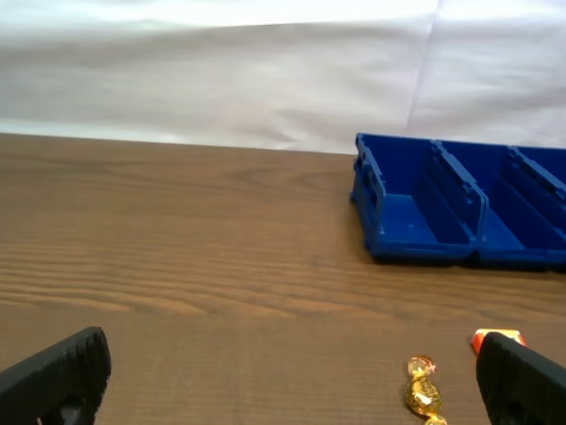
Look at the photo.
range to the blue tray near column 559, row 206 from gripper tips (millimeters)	401
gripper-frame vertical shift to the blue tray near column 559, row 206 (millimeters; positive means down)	90
